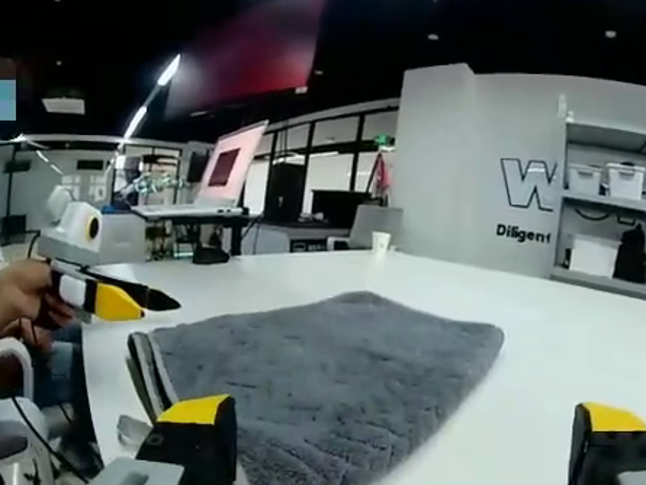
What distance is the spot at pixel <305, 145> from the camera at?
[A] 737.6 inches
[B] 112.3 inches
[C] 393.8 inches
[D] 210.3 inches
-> D
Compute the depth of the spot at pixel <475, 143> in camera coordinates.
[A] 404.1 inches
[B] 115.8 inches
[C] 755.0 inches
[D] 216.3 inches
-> B
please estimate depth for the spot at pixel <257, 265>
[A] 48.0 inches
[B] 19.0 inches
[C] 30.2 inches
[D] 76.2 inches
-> C
